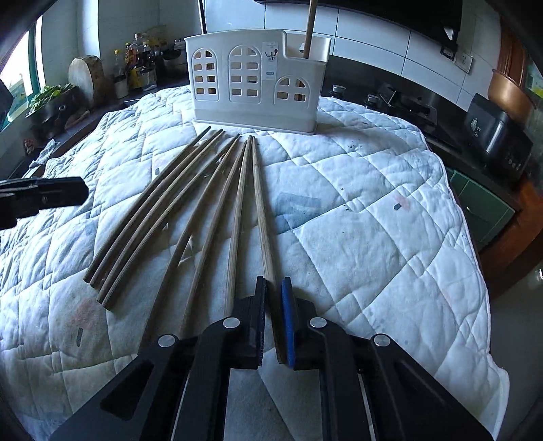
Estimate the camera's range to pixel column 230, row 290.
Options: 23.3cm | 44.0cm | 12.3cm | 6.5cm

12.3cm

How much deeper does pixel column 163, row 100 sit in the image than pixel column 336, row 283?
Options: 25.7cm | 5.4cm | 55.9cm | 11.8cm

25.7cm

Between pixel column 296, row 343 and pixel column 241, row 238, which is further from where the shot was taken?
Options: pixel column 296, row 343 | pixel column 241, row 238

pixel column 241, row 238

